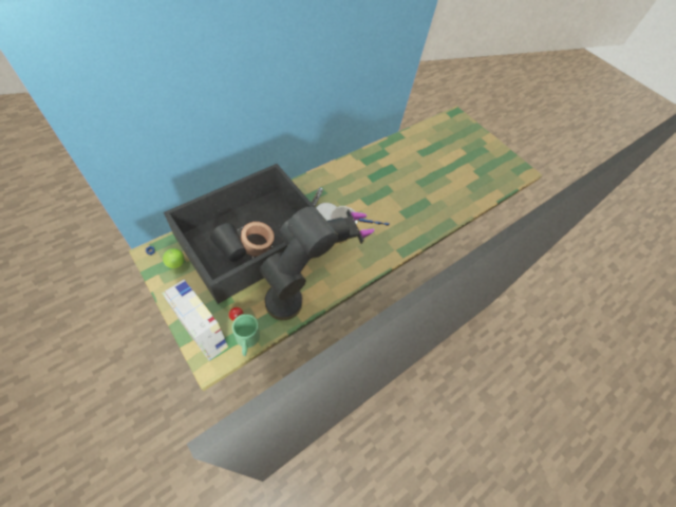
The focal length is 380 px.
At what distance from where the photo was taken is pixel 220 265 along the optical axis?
1.191 meters

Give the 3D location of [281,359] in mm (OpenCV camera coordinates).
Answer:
(-287, 539, 1915)

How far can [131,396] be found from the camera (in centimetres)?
175.1

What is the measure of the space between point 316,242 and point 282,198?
54.8 centimetres

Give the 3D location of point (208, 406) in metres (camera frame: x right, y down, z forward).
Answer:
(-0.605, 0.714, 1.765)

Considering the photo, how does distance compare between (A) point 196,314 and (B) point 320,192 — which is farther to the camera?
(B) point 320,192

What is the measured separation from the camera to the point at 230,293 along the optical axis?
112.3 cm

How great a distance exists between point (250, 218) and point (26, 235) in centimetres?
168.0

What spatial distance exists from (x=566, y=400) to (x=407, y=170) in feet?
4.905

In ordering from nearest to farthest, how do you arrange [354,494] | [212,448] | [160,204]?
[212,448] < [160,204] < [354,494]

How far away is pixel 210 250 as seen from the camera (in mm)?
1216

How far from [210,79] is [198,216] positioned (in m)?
0.459

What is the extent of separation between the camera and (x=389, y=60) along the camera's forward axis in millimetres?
1711

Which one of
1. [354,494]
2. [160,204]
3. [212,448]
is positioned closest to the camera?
[212,448]

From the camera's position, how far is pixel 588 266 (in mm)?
2444

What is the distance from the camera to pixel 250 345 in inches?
41.61

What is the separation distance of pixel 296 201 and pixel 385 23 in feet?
2.836

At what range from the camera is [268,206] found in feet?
4.385

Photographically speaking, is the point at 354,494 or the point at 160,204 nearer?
the point at 160,204

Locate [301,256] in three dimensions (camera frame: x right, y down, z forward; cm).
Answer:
(-8.9, 0.6, 92.3)

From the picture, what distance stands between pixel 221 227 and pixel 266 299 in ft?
0.876

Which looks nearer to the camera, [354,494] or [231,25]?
[231,25]

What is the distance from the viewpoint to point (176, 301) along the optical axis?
92.1cm
